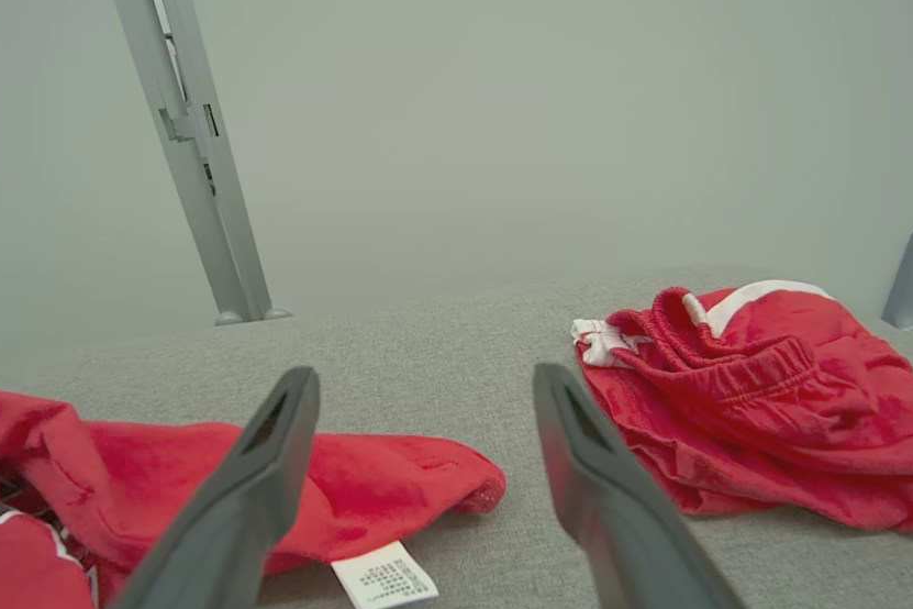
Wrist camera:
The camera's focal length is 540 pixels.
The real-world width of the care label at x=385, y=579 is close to one inch.
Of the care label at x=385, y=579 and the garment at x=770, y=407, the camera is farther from the garment.
